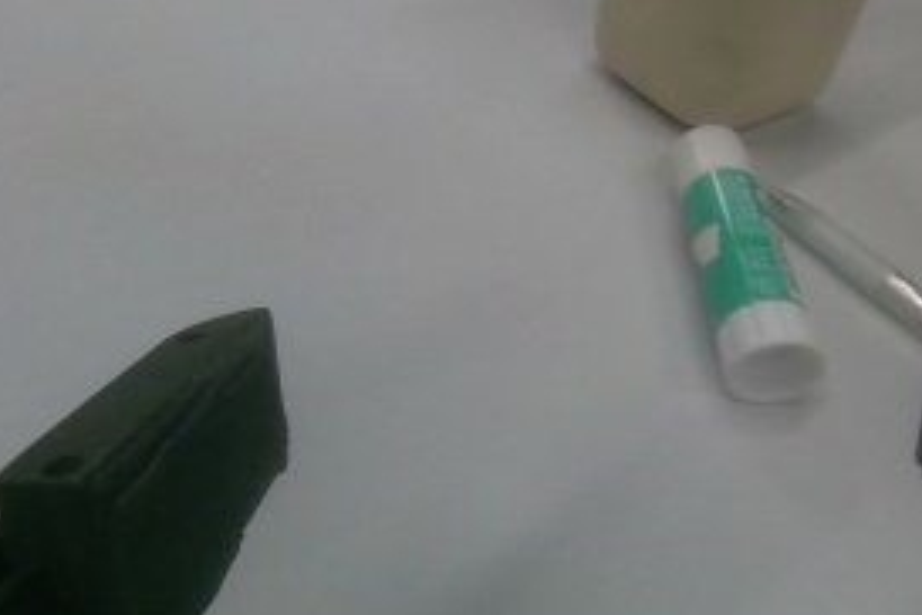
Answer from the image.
What's the distance from my viewpoint to the glue stick at (x=744, y=261)? A rough figure will do. Write numbers in words.
Answer:
twenty centimetres
Could a parallel gripper set to 1 centimetre close around the glue stick at (x=744, y=261)? True or false?
Answer:
false
